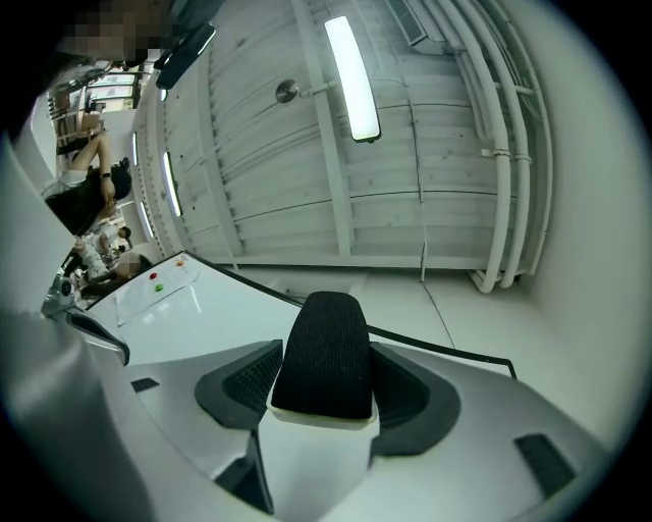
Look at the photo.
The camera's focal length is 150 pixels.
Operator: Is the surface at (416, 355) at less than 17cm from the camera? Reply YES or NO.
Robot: YES
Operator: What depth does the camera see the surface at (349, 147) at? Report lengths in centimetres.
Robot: about 112cm
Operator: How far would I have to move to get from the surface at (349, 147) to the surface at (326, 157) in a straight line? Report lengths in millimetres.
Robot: about 277mm
